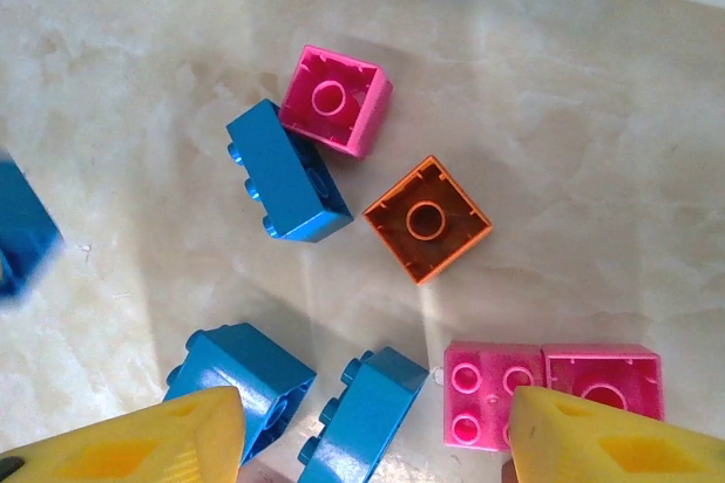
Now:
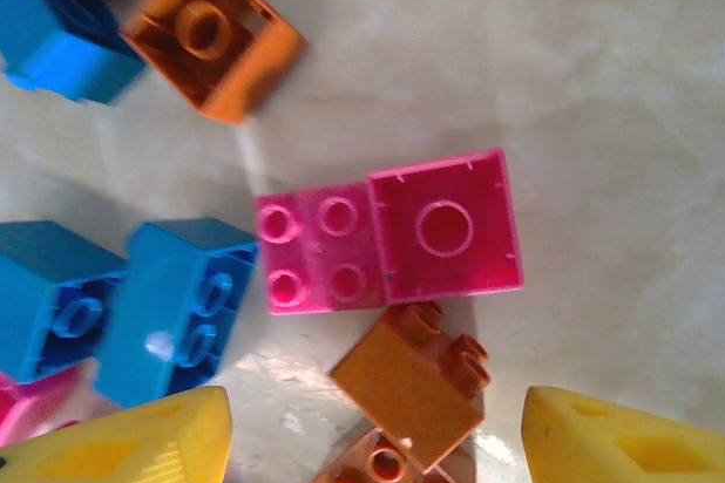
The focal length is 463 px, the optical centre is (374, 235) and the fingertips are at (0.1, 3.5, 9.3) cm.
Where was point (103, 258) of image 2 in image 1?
[297, 366]
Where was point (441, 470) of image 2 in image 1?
out of view
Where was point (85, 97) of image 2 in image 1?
[304, 241]
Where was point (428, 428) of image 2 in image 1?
out of view
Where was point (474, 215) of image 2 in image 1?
[628, 399]
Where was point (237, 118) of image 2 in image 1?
[429, 280]
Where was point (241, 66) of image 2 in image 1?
[453, 253]
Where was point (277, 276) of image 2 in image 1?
[461, 418]
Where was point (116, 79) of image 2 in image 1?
[330, 229]
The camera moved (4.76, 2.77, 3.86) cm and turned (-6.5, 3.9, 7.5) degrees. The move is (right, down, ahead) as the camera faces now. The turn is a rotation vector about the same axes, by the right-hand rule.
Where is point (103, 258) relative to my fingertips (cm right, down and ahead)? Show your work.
In image 1: (297, 366)
Lens distortion: small
With the camera's turn undone = (297, 366) rotated by (6.5, -3.9, -7.5) degrees = (281, 323)
Disparity in x = 281 - 103 = 178 px
Pixels from centre = 281 - 374 = -93 px
Depth = (focal length · move right - pixels from centre · move ahead) / disparity = (463 · 4.76 - (-93) · 3.86) / 178 = (2203.88 - (-358.98)) / 178 = 2562.86 / 178 = 14.4 cm
Right of the camera = (x - centre x) · depth / focal length = (103 - 374) · 14.4 / 463 = -8.4 cm
Down from the camera = (y - centre y) · depth / focal length = (258 - 235) · 14.4 / 463 = 0.7 cm
Offset = (right, down, depth) - fingertips = (-8.4, 0.7, 14.4) - (0.1, 3.5, 9.3) = (-8.5, -2.8, 5.1) cm
Between the fingers? no
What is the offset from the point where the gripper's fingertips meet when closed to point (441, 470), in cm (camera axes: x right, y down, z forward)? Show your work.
In image 1: out of view, so can't triangulate
Estimated depth ≈ 11.4 cm
Right of the camera = (x - centre x) · depth / focal length = (441 - 374) · 11.4 / 463 = 1.6 cm
Down from the camera = (y - centre y) · depth / focal length = (470 - 235) · 11.4 / 463 = 5.8 cm
Offset = (right, down, depth) - fingertips = (1.6, 5.8, 11.4) - (0.1, 3.5, 9.3) = (1.5, 2.3, 2.1) cm
Between the fingers? no
